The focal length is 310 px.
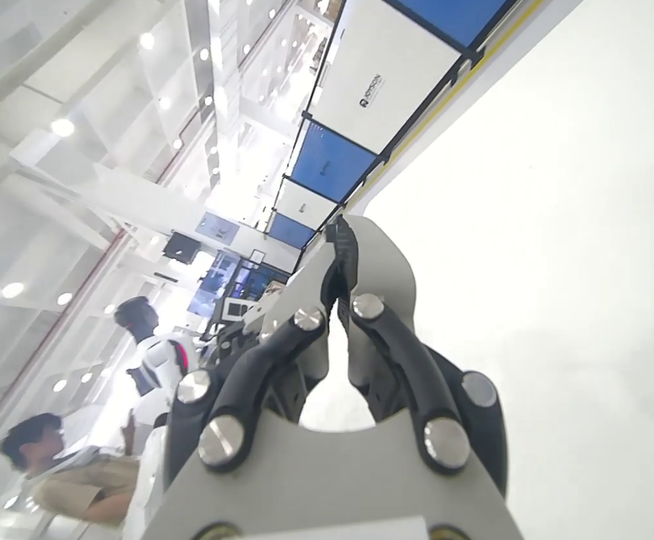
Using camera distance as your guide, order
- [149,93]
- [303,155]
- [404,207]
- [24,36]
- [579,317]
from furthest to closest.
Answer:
[149,93] → [24,36] → [303,155] → [404,207] → [579,317]

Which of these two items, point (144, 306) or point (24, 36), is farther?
point (24, 36)

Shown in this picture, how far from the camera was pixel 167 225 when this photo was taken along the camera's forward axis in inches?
205.65

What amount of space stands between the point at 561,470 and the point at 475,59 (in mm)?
2605

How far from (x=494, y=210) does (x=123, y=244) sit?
8.551m

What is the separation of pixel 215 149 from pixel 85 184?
3230mm

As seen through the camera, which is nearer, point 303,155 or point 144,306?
point 144,306

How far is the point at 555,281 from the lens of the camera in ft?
0.712

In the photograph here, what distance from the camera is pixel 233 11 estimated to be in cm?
638.4

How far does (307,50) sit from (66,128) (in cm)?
560.5

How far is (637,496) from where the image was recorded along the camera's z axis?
0.140 metres

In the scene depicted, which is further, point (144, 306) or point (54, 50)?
point (54, 50)

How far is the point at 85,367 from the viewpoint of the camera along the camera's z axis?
7.556m

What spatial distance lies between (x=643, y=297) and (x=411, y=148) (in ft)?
8.818

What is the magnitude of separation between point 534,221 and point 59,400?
1009.0 cm

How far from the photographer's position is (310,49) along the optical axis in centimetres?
709.3

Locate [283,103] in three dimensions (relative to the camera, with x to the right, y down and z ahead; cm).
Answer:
(-103.8, -430.1, 714.8)

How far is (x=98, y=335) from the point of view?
759.0 centimetres

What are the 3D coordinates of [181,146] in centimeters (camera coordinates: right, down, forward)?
(-355.1, -311.5, 716.6)

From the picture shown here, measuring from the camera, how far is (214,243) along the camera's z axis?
538.0 centimetres

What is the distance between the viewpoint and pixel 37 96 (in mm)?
4374

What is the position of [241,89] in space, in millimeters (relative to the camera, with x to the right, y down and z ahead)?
(-2097, -4589, 7069)

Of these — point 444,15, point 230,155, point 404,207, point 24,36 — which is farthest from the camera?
point 230,155
